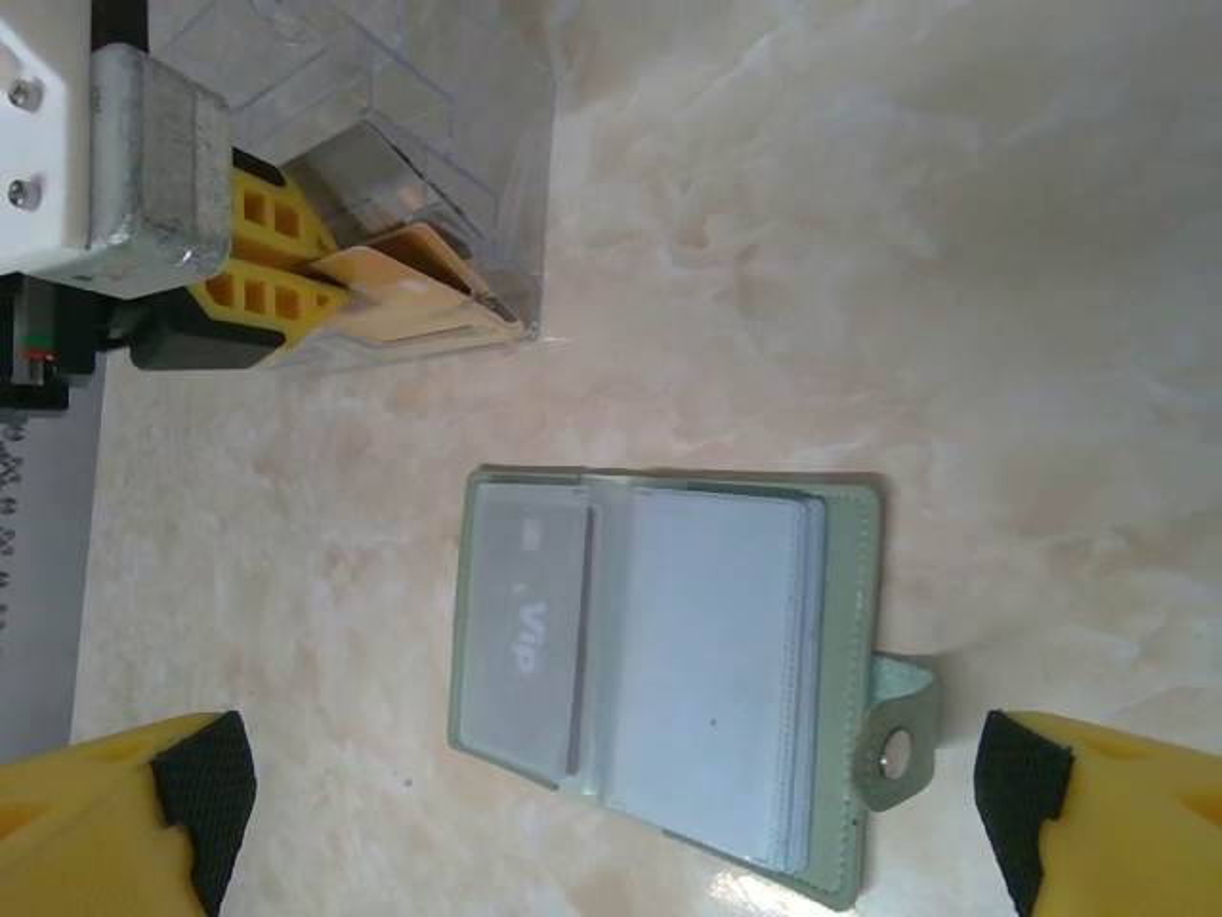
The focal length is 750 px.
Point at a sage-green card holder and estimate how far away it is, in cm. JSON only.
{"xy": [669, 663], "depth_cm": 21.8}
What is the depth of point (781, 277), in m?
0.21
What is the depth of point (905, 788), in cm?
16.2
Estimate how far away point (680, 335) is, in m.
0.23
